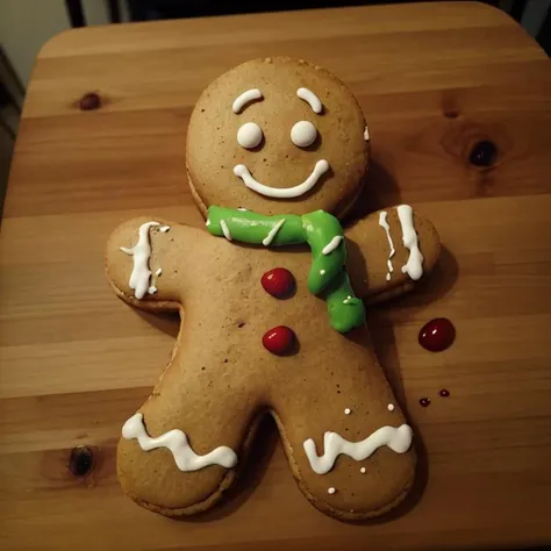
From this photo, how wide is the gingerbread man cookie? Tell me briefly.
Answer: The gingerbread man cookie: about 9.9 cm.
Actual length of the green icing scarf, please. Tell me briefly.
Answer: close to 5.8 cm
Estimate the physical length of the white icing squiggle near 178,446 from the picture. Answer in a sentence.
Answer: That's around 3.7 cm.
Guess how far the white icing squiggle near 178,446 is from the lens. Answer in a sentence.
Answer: I'd estimate 32.8 cm.
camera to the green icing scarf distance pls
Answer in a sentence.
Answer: That's 33.7 cm.
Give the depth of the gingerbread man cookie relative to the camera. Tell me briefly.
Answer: Depth: 33.8 cm.
